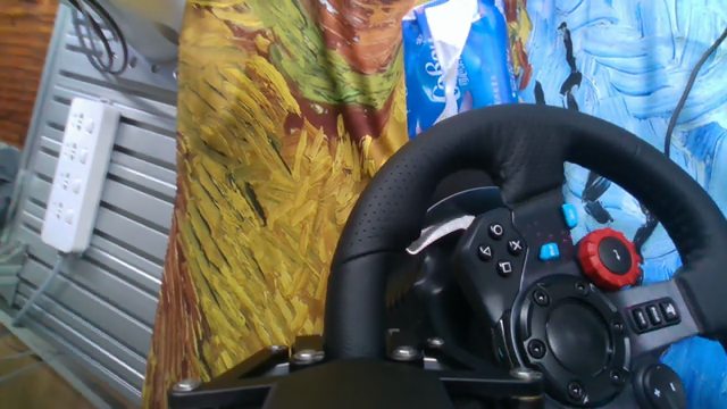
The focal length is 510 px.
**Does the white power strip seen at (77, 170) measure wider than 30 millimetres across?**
yes

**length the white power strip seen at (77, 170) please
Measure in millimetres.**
Probably 197 millimetres.

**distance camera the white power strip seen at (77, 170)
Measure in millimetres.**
About 658 millimetres from the camera.

